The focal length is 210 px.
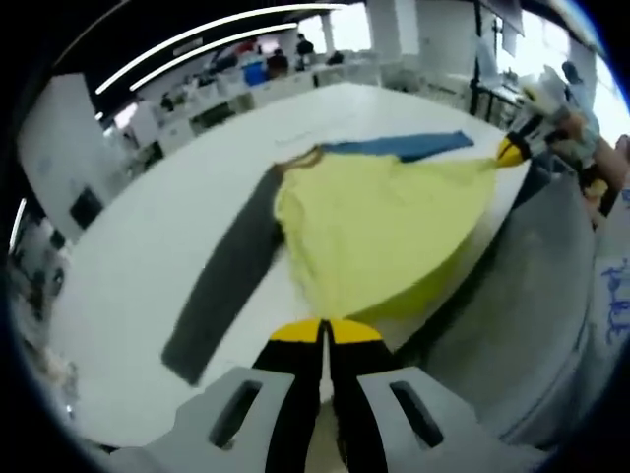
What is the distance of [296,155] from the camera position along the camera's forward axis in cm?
52.1

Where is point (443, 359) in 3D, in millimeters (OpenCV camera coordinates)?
(142, 151, 183)

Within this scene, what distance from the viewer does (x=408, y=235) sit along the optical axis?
0.806 feet

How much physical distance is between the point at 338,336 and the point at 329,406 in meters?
0.169

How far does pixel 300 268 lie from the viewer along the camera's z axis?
28.6cm

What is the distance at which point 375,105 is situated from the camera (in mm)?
729

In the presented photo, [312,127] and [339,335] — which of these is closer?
[339,335]

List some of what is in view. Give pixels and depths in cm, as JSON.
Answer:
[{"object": "large white table", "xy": [148, 226], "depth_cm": 44.9}]

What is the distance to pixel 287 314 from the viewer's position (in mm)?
255

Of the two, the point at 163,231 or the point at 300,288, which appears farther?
the point at 163,231

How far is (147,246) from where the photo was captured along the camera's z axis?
15.40 inches

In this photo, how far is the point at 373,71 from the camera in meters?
2.067

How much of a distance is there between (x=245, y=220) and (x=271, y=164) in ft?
0.661

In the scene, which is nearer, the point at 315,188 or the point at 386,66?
the point at 315,188

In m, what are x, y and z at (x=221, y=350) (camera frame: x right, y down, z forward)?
(-0.138, 0.163, 0.228)

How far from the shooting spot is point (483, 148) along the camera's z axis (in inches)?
17.73

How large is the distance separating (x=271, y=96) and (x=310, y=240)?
2.388 m

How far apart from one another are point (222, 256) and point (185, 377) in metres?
0.217
